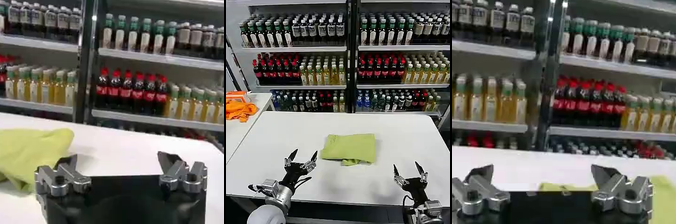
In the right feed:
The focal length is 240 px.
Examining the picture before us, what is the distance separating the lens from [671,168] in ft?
2.522

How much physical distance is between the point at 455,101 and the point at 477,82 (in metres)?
0.140

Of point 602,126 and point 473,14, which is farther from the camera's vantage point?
point 602,126

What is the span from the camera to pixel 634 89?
173.1 centimetres

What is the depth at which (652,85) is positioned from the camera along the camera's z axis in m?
1.787

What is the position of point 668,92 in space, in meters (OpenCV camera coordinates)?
(0.705, -0.133, 1.758)

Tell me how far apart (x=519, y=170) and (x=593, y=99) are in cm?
82.0

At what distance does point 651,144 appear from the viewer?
161.1 centimetres

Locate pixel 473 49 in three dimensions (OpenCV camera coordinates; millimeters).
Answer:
(-409, -285, 1038)

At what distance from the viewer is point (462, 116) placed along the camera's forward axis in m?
1.085

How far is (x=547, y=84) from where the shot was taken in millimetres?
1085

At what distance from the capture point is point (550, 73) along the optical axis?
3.552 ft

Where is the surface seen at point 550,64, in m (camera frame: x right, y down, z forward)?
(-0.063, -0.213, 1.077)

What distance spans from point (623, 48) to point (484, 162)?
104.2 centimetres

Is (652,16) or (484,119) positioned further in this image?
(652,16)

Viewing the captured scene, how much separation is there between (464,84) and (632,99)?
88.8 centimetres

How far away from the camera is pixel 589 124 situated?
4.381 ft

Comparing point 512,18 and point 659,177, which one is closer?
point 659,177

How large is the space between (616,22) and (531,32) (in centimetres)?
61.0

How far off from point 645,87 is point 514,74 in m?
0.931

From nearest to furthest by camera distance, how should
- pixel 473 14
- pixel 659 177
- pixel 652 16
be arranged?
pixel 659 177 < pixel 473 14 < pixel 652 16

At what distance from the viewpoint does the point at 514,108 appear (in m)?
1.172

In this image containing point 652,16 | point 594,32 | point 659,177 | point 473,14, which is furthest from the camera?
point 652,16
